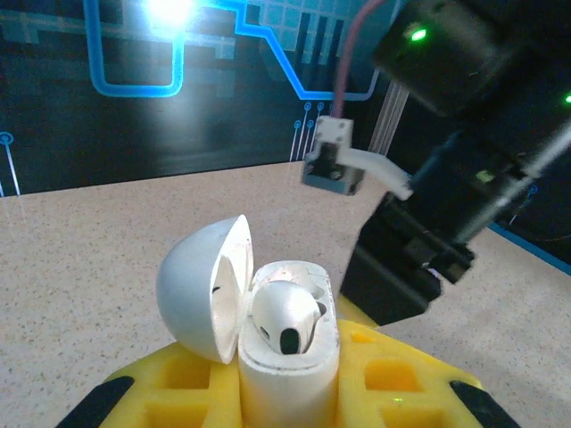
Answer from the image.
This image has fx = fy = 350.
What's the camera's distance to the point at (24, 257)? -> 0.403 meters.
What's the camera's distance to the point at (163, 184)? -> 0.600 meters.
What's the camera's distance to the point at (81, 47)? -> 0.457 meters.
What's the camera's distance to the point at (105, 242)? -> 0.451 meters.
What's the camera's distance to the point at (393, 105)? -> 0.863 meters.
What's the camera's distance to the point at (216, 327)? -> 0.061 meters.
